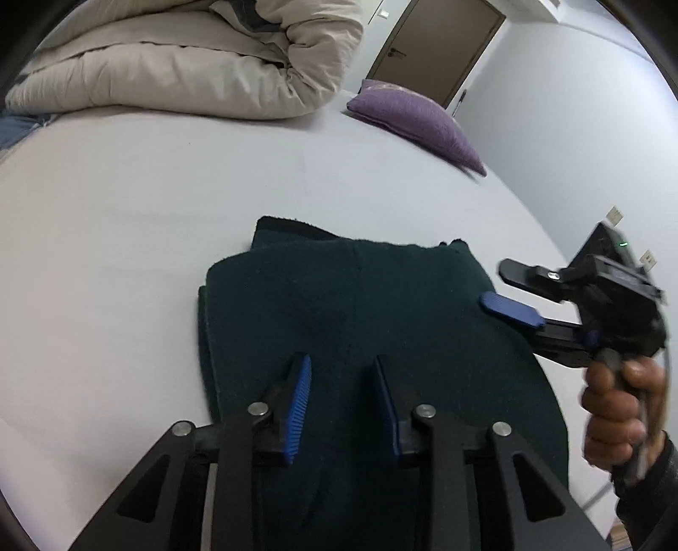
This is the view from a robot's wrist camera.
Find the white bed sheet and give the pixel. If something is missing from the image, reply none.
(127, 211)
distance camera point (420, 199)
The depth is 34.2 cm.
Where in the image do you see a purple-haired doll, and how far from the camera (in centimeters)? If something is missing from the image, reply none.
none
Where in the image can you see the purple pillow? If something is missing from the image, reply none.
(420, 119)
